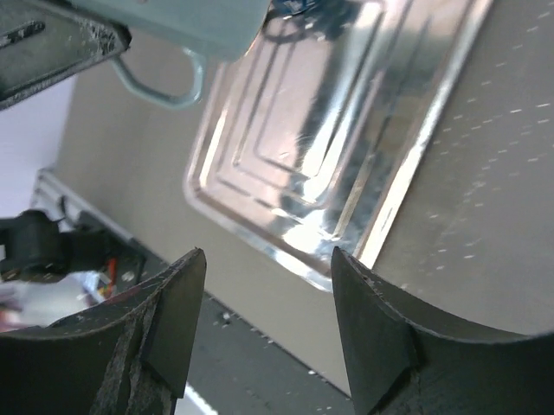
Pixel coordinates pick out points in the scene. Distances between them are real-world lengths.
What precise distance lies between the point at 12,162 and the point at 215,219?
1.726 ft

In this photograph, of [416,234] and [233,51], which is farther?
[416,234]

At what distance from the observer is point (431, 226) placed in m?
0.273

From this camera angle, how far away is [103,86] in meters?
0.581

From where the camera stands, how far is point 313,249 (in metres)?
0.331

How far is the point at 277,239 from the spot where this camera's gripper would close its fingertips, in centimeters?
20.6

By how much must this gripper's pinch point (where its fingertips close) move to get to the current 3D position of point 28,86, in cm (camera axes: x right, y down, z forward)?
(-11.8, -8.1, 1.5)

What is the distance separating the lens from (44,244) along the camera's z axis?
0.426m

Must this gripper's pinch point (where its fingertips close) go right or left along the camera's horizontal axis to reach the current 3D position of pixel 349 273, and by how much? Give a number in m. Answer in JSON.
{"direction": "right", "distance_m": 0.029}

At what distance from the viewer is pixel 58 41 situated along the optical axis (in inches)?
6.22

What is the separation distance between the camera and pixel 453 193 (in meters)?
0.265

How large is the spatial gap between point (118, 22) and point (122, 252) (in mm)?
406

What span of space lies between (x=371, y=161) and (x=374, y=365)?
23.7 cm

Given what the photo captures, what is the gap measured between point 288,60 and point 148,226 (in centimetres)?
29.6

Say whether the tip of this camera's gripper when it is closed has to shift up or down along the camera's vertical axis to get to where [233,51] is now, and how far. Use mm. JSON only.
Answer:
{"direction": "up", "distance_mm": 100}

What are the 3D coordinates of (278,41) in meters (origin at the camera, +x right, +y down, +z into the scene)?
(0.001, -0.186, 0.369)

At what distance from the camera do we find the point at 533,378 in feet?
0.134

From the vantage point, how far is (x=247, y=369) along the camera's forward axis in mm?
367

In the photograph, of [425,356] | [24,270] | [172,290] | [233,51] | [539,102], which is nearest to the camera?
[425,356]

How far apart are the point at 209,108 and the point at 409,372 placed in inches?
15.63

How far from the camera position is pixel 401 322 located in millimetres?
75

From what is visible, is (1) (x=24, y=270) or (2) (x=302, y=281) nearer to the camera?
(2) (x=302, y=281)

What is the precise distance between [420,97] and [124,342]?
288mm

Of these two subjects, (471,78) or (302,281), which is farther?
(302,281)

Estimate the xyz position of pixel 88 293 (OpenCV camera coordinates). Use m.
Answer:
(-0.316, 0.140, 0.564)

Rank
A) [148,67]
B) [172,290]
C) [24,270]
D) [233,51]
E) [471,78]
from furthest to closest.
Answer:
[148,67] > [24,270] > [471,78] > [233,51] > [172,290]

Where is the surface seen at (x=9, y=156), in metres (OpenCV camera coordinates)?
(-0.517, -0.104, 0.648)
